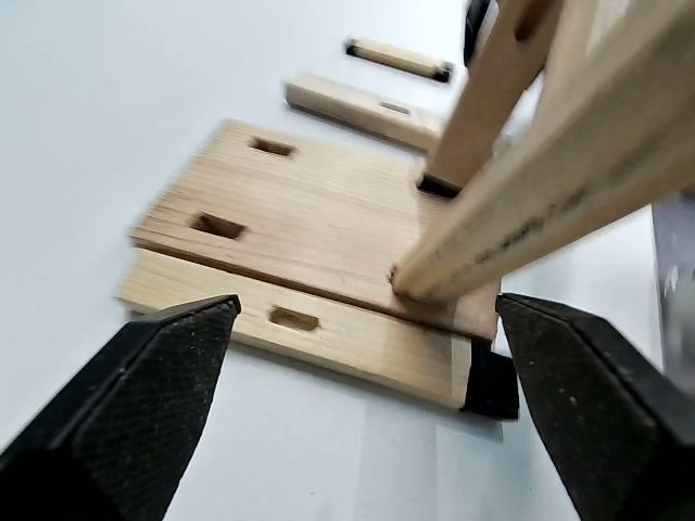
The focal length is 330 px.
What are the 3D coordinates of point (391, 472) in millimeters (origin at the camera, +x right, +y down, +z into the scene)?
(18, 98, 168)

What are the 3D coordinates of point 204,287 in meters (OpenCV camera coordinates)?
(-0.085, 0.003, 0.183)

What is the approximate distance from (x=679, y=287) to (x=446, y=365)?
0.234m

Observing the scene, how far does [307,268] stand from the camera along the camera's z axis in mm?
192

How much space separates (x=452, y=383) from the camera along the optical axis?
0.566 feet

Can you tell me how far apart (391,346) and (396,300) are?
2.8cm

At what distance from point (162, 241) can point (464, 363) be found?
18.5cm

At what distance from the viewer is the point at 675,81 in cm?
6.4

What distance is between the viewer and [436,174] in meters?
0.239

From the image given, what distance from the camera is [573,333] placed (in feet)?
0.216

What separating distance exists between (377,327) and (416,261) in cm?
4.3

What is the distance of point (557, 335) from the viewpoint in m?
0.071

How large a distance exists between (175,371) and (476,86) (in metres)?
0.219

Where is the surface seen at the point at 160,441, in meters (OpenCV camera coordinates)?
(-0.038, 0.031, 0.064)

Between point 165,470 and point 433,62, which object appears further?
point 433,62

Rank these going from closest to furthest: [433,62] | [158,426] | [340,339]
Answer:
1. [158,426]
2. [340,339]
3. [433,62]

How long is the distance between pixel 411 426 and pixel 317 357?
0.065 meters

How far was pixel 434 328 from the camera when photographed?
187 millimetres

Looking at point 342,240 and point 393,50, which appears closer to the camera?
point 342,240

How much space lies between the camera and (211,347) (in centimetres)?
8.5

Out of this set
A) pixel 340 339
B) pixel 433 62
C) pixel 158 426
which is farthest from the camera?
pixel 433 62

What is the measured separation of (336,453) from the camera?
16.9cm

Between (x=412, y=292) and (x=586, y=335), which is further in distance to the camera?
(x=412, y=292)
